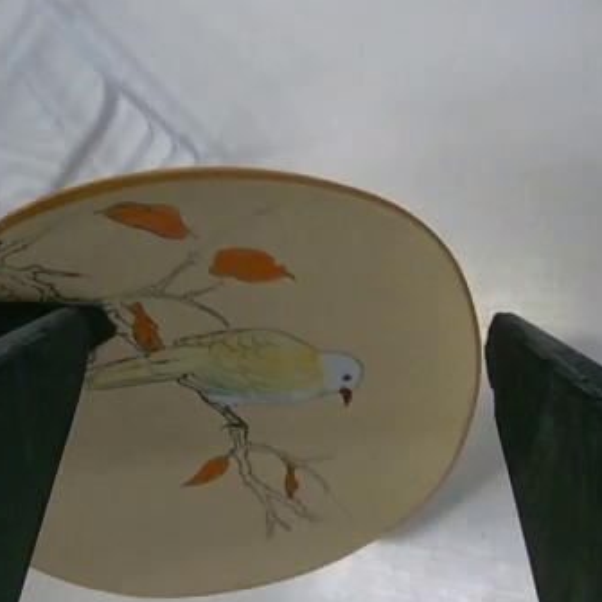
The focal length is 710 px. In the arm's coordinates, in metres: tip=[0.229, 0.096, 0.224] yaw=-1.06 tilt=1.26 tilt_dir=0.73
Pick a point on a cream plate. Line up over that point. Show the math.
Cream plate: at (259, 442)
Going straight down, the gripper lands at: (563, 407)
Error right in the picture ≈ -0.085 m
Error up in the picture ≈ -0.018 m
Picture right, in the arm's axes = (cos(yaw), sin(yaw)) = (cos(-1.06), sin(-1.06)) = (0.489, -0.872)
Picture up, in the arm's axes = (-sin(yaw), cos(yaw)) = (0.872, 0.489)
Move = error right × picture right + error up × picture up = -0.085 × (0.489, -0.872) + (-0.018) × (0.872, 0.489) = (-0.057, 0.065) m
Goal = tip + move = (0.229, 0.096) + (-0.057, 0.065) = (0.172, 0.161) m
Length of the move = √((-0.057)² + 0.065²) = 0.086 m
Lined up before moving (within 0.02 m)? 0.086 ≥ 0.02, so no
